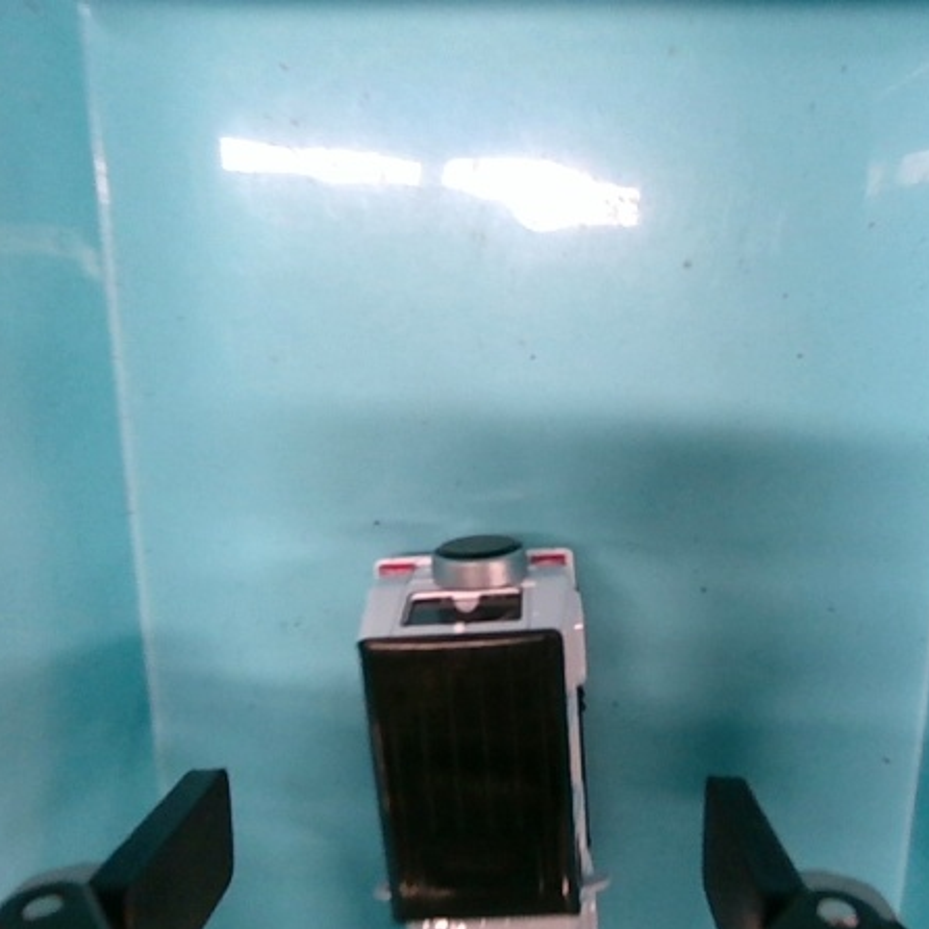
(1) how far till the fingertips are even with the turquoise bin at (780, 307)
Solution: Something like 0.051 m.
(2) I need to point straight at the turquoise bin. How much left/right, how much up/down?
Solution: 0.075 m to the right and 0.104 m up, then it's aligned.
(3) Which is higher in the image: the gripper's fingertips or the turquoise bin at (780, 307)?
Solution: In the image, the turquoise bin at (780, 307) appears higher than the gripper's fingertips.
